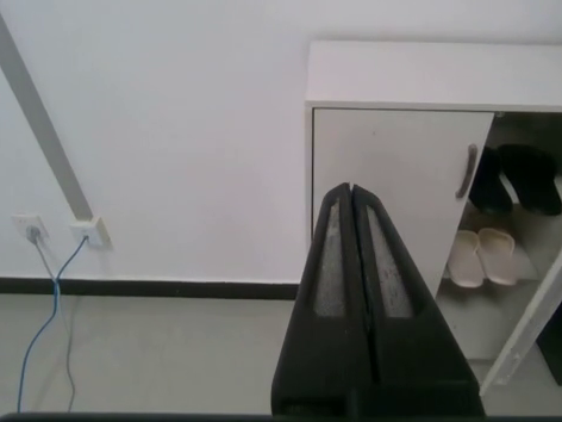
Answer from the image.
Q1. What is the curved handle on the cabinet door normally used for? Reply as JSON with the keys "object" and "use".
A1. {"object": "cabinet door handle", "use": "pulling the door open and pushing it closed"}

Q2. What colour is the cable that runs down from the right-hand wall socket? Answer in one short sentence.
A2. The cable is blue.

Q3. Estimate how far from the lens the surface at (394,153) is. I need it in mm. No need to be exact.
A3. 554 millimeters

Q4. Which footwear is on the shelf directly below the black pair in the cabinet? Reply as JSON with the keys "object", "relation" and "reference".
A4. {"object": "pale slippers", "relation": "below", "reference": "black pair of footwear"}

Q5. distance from camera to the black slippers seen at (523,180), in mm? No need to be exact.
A5. 715 millimeters

Q6. I'm wondering how far the pale slippers seen at (487,255) is from the black slippers seen at (523,180). I need it in mm. No need to be exact.
A6. 207 millimeters

Q7. Depth to the pale slippers seen at (487,255), please. I need it in mm. No need to be exact.
A7. 846 millimeters

